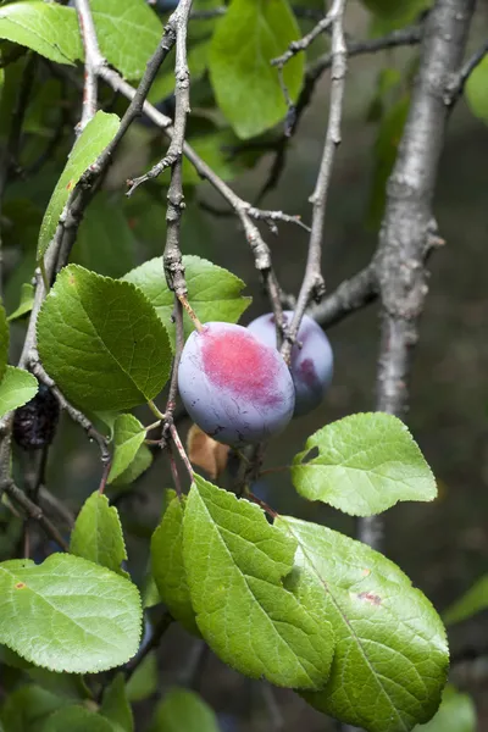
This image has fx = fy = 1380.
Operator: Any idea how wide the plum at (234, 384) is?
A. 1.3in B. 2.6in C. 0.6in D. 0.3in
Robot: A
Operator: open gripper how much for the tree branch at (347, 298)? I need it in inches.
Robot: 0.5in
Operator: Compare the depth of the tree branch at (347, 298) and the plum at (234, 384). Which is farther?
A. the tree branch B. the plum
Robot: A
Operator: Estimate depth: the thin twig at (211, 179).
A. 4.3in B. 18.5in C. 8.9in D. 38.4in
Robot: B
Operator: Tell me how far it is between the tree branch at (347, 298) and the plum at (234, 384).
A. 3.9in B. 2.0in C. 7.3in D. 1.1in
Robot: C
